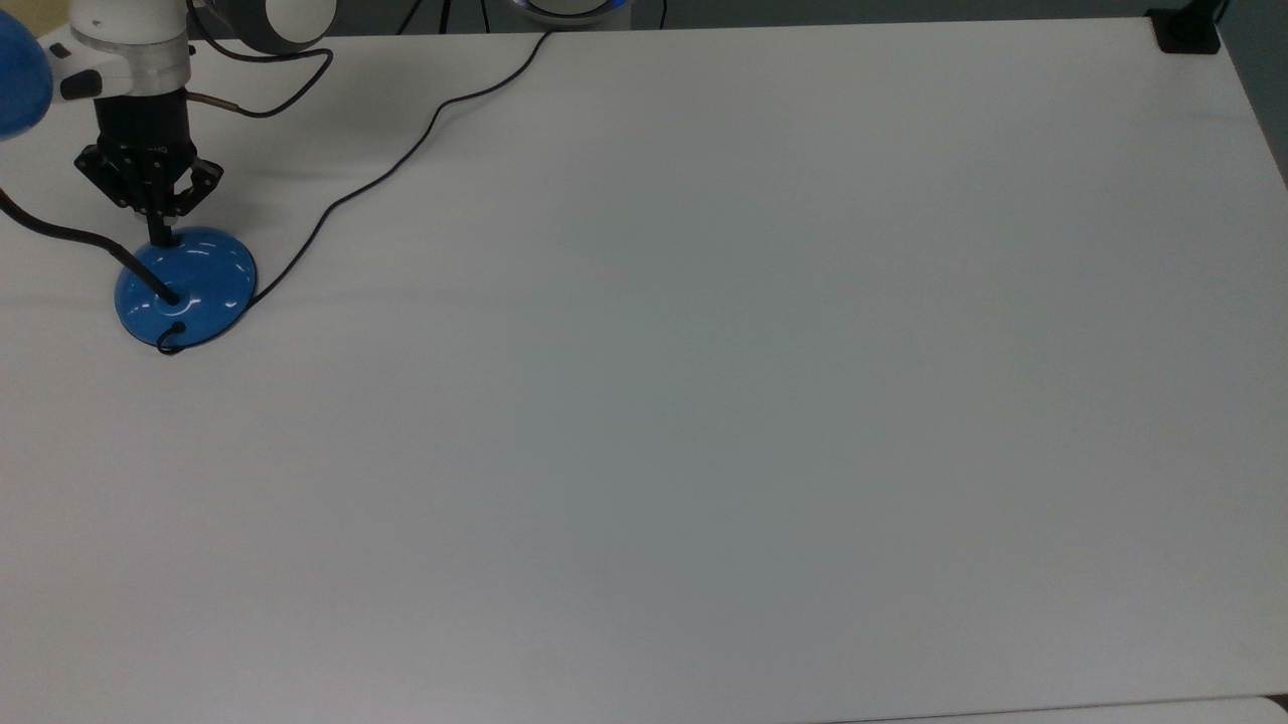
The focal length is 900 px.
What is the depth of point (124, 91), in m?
0.75
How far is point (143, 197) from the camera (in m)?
0.86
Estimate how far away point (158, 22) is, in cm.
73.7
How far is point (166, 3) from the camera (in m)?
0.74
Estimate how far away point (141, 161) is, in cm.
83.7
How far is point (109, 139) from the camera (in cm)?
79.7
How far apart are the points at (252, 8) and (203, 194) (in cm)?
22.4
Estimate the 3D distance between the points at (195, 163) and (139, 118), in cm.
7.3
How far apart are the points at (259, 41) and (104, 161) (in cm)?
22.8
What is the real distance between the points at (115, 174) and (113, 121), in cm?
9.5
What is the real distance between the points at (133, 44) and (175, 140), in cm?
10.1
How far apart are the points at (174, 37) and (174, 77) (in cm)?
3.5
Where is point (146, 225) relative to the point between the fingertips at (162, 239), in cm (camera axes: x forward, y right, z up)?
-2.1, -0.5, 1.1
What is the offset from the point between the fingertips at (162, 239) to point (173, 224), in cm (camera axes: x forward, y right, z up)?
-1.6, 2.0, 1.3
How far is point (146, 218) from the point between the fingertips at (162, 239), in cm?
3.1
